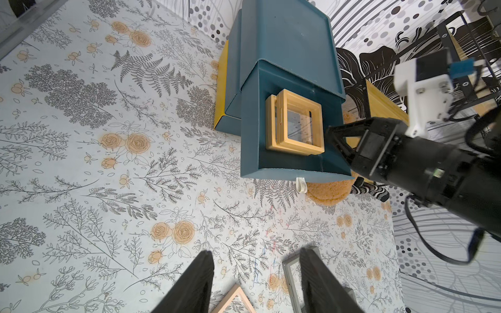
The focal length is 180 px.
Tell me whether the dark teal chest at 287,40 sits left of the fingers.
no

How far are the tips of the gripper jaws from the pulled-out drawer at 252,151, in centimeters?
about 15.5 centimeters

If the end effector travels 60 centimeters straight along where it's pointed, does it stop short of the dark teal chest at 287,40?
no

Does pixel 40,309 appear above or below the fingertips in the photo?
below

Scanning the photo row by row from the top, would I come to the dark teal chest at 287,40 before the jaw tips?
yes

